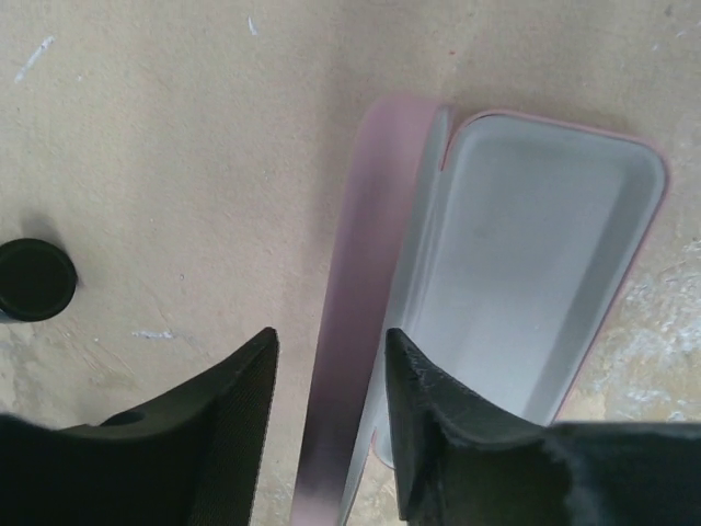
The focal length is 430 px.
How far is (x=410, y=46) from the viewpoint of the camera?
146 millimetres

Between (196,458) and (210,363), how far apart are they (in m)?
0.16

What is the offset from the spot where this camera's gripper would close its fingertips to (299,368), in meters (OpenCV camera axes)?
(-0.020, 0.025, 0.063)

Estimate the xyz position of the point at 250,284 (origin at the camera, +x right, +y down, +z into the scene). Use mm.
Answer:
(-50, 8, 200)

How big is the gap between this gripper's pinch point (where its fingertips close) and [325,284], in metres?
0.04

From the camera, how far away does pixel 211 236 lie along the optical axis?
7.71 inches

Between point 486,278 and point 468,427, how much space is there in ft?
0.36

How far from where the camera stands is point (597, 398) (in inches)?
6.92

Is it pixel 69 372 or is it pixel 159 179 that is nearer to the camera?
pixel 159 179

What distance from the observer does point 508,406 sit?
188 mm

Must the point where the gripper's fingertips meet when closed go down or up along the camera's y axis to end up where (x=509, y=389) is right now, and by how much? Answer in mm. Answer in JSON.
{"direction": "down", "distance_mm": 28}

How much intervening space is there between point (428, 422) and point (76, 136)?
20.6 centimetres

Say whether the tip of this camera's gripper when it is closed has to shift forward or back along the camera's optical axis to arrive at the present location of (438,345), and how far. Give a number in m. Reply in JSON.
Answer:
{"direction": "forward", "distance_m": 0.037}

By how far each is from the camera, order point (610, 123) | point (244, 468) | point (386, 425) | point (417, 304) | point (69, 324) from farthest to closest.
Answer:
point (69, 324) → point (386, 425) → point (417, 304) → point (610, 123) → point (244, 468)

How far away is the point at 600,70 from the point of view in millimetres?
134

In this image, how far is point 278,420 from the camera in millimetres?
228

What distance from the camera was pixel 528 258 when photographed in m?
0.16

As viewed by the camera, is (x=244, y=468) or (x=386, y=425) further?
(x=386, y=425)

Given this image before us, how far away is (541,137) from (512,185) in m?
0.02

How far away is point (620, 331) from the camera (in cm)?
16.3

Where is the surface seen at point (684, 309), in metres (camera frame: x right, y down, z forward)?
(0.120, 0.016, 0.154)

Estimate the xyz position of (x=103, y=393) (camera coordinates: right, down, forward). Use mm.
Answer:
(-155, 78, 259)

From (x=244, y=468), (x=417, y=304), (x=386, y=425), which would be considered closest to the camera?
(x=244, y=468)

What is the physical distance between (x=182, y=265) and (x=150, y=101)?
0.246 feet

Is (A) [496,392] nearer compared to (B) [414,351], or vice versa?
(B) [414,351]

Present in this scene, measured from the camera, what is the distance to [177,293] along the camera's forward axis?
0.701 feet
